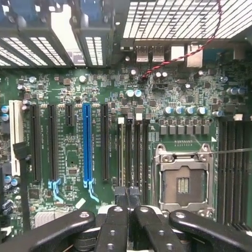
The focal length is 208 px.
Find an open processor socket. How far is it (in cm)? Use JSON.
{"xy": [183, 184], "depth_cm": 25.5}
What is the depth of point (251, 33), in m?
0.193
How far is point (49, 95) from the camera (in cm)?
24.6
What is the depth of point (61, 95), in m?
0.247
